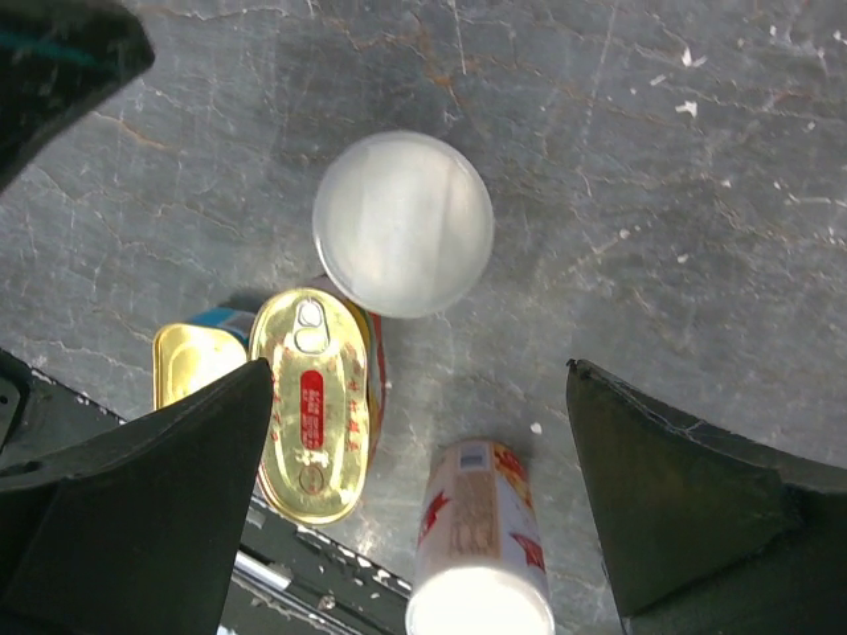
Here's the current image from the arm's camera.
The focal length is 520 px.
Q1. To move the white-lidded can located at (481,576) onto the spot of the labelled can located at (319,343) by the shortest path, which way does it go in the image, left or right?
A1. Left.

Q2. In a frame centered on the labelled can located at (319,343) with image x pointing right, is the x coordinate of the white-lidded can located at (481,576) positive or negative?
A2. Positive.

